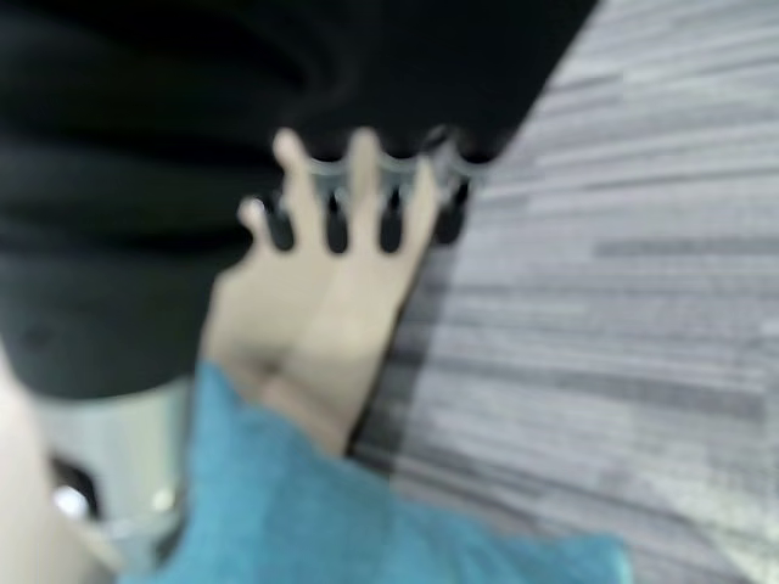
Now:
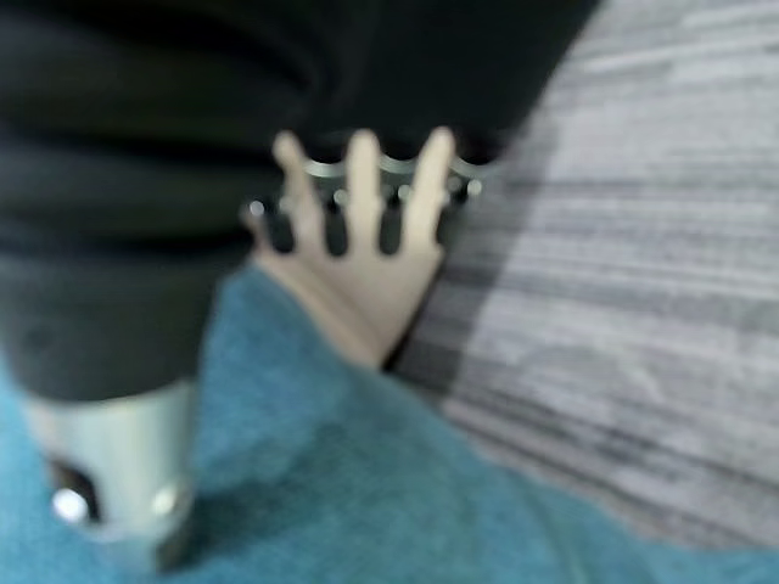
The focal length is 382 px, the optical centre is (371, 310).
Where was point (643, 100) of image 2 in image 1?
[510, 224]
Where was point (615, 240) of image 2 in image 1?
[497, 330]
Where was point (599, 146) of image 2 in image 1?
[484, 258]
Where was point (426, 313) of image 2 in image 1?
[378, 388]
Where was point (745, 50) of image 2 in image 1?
[574, 188]
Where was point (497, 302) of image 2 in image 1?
[426, 378]
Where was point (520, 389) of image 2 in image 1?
[445, 443]
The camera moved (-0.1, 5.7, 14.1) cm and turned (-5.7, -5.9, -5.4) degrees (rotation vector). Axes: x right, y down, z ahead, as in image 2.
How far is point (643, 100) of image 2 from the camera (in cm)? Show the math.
In image 1: (510, 224)
Lens distortion: small
With the camera's turn undone = (510, 224) rotated by (5.7, 5.9, 5.4) degrees = (571, 195)
Parallax in y = 195 − 100 = 95 px
Pixels from centre = 195 − 310 = -115 px
Depth = (focal length × move down − pixels from centre × move ahead) ÷ parallax = (382 × 5.7 − (-115) × 14.1) ÷ 95 = (2177.4 − (-1621.5)) ÷ 95 = 3798.9 ÷ 95 = 40.0 cm
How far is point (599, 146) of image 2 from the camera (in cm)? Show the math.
In image 1: (484, 258)
Lens distortion: small
With the camera's turn undone = (484, 258) rotated by (5.7, 5.9, 5.4) degrees = (537, 229)
Parallax in y = 229 − 146 = 83 px
Pixels from centre = 229 − 310 = -81 px
Depth = (focal length × move down − pixels from centre × move ahead) ÷ parallax = (382 × 5.7 − (-81) × 14.1) ÷ 83 = (2177.4 − (-1142.1)) ÷ 83 = 3319.5 ÷ 83 = 40.0 cm
